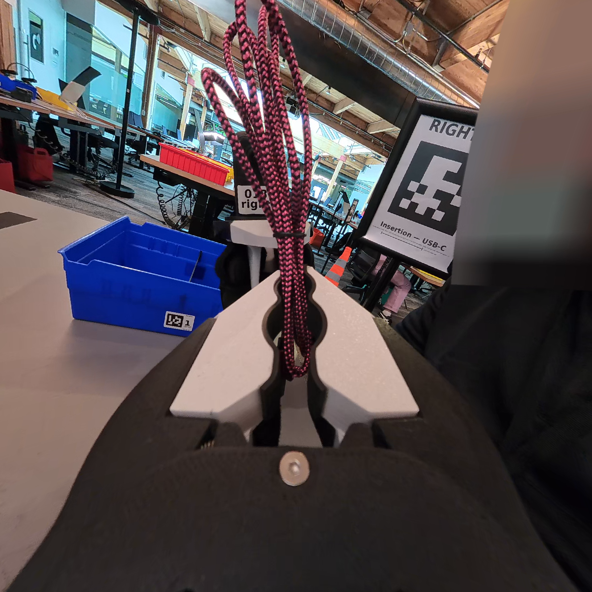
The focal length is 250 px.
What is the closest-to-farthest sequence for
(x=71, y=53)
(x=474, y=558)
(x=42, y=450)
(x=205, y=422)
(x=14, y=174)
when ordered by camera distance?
(x=474, y=558) < (x=205, y=422) < (x=42, y=450) < (x=14, y=174) < (x=71, y=53)

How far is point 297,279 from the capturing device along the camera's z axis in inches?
4.85

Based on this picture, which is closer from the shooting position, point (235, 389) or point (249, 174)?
point (235, 389)

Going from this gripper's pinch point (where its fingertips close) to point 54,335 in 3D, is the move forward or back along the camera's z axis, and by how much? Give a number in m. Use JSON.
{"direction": "forward", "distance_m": 0.159}

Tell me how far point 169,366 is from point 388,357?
6.7 centimetres

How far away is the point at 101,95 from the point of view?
480.8cm

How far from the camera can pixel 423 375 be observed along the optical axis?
0.072m

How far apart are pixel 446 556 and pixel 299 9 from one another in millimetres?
4314

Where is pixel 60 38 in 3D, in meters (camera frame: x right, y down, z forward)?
(-4.276, -4.673, 4.505)

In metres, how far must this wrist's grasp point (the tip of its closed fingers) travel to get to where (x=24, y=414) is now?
0.290

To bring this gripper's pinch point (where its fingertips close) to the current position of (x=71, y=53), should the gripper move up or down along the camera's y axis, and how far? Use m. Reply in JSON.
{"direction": "up", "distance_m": 4.547}

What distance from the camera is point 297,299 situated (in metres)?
0.126

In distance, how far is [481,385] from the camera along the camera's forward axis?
284 millimetres

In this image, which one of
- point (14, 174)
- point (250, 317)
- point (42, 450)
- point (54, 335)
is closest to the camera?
point (250, 317)

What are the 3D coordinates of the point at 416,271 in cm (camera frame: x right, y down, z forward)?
(120.6, -24.3, 249.4)

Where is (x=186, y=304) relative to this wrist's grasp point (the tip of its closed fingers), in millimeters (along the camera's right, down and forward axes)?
(-159, 27, 208)

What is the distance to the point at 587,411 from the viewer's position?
20.8 cm

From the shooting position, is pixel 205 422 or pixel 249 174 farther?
pixel 249 174

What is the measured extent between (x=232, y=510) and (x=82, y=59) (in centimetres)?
770.3

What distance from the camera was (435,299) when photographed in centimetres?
40.3

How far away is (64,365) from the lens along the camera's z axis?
28.3 centimetres

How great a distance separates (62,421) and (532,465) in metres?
0.435

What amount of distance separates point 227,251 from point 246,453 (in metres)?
0.178

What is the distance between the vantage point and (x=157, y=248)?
502mm

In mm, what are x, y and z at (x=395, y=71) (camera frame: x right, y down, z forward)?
(1295, -2922, 3236)

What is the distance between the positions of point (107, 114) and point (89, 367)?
6661mm

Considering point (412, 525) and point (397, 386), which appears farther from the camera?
point (397, 386)
